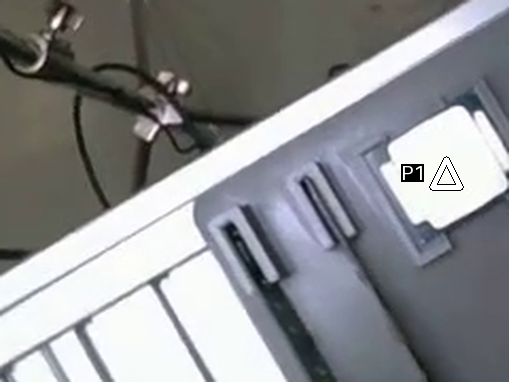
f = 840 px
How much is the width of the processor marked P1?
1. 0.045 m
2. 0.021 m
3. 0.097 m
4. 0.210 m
1.
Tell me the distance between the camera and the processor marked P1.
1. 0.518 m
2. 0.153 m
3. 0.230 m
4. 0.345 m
4.
